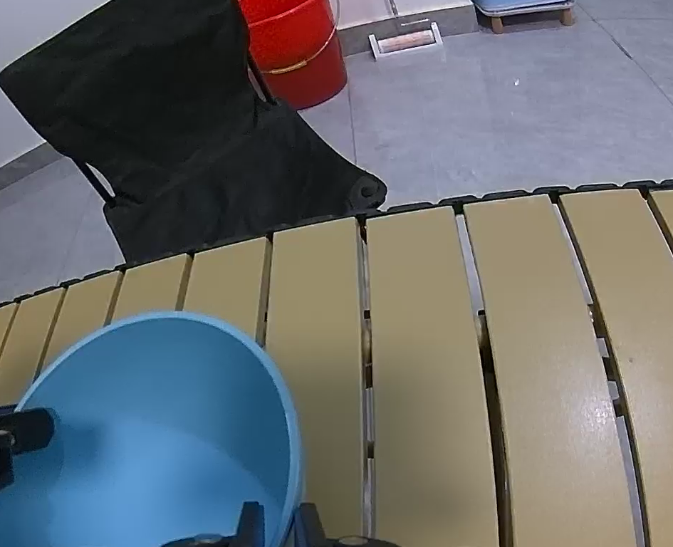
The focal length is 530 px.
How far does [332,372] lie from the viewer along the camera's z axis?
0.854ft

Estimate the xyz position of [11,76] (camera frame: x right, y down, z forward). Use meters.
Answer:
(-0.439, -0.308, 0.613)

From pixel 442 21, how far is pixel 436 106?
385 millimetres

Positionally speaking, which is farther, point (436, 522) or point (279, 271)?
point (279, 271)

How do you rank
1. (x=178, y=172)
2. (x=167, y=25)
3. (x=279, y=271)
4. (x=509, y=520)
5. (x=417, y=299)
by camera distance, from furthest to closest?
(x=178, y=172) > (x=167, y=25) > (x=279, y=271) > (x=417, y=299) > (x=509, y=520)

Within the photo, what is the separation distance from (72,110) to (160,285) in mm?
509

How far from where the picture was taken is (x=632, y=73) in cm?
116.3

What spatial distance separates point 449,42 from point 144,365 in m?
1.480

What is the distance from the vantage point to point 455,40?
142.6 centimetres

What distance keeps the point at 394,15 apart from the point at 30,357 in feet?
4.593

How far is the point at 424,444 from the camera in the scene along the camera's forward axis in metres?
0.223

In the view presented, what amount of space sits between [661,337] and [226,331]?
0.202 m

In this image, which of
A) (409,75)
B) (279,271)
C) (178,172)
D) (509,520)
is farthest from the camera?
(409,75)

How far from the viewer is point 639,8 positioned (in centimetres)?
139.4

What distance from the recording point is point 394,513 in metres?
0.206

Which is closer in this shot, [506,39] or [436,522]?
[436,522]

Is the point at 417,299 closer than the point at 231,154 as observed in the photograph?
Yes

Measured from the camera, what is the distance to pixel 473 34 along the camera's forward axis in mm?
1430

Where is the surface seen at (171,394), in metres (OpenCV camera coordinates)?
(-0.066, 0.047, 0.199)

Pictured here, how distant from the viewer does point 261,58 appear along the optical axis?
122.5cm

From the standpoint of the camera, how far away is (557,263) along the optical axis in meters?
0.265

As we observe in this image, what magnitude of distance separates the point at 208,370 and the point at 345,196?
20.61 inches

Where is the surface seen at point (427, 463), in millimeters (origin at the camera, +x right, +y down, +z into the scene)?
(41, 81, 217)
